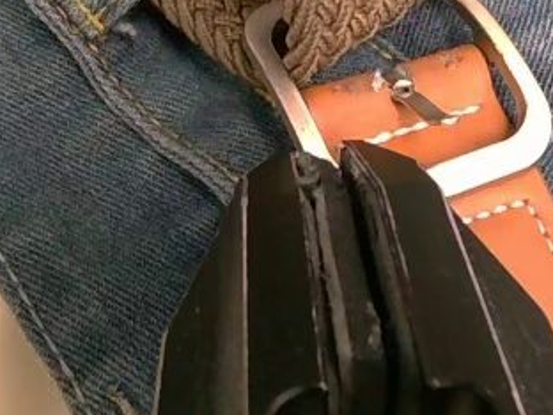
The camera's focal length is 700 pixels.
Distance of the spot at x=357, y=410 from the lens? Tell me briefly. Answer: Looking through the camera, the spot at x=357, y=410 is about 6.2 cm away.
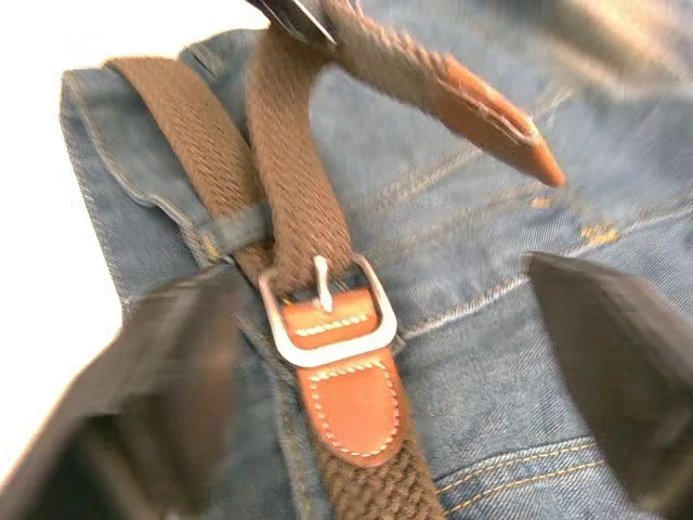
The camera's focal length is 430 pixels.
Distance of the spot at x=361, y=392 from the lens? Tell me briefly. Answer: Looking through the camera, the spot at x=361, y=392 is about 12.1 cm away.
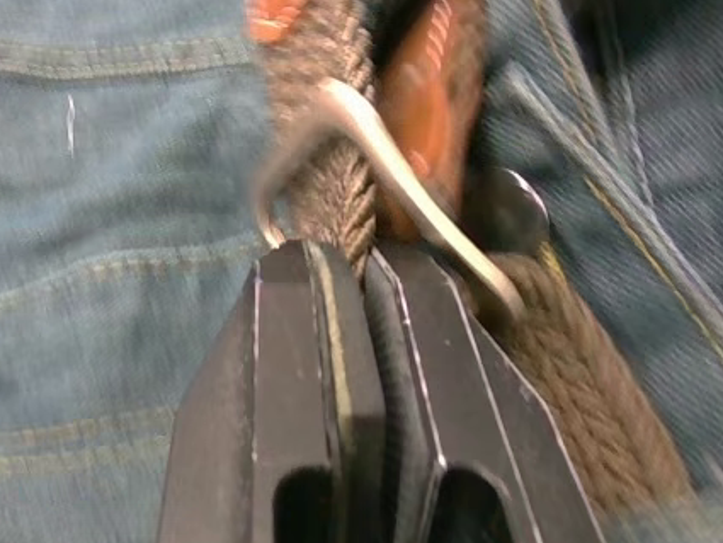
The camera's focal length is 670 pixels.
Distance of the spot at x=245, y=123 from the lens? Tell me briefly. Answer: Looking through the camera, the spot at x=245, y=123 is about 15.9 cm away.
